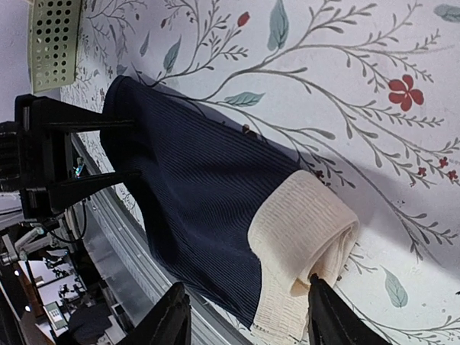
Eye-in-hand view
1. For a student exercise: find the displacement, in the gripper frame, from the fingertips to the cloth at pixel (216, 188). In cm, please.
Left: 1.9 cm, up: 0.6 cm, forward: 7.1 cm.
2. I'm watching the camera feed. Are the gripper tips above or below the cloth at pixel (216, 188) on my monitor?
Below.
